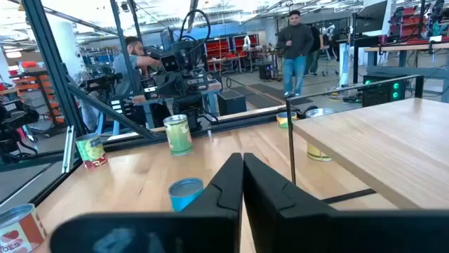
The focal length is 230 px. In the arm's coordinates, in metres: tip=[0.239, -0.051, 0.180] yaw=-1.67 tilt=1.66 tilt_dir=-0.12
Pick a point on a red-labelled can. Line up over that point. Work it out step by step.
Red-labelled can: at (22, 230)
Spot straight below the gripper: below the image
Offset right in the image: about -0.352 m
Offset up in the image: about 0.196 m
Image right, in the arm's axes = (cos(yaw), sin(yaw)) = (cos(-1.67), sin(-1.67)) = (-0.099, -0.995)
Image up, in the arm's axes = (-sin(yaw), cos(yaw)) = (0.995, -0.099)
Move = offset right * image right + offset up * image up = -0.352 * (-0.099, -0.995) + 0.196 * (0.995, -0.099) = (0.230, 0.331) m
Target = tip + move = (0.239, -0.051) + (0.230, 0.331) = (0.469, 0.280) m
Length of the move = sqrt(0.230^2 + 0.331^2) = 0.403 m
Lined up before moving (within 0.02 m)? 0.403 >= 0.02, so no
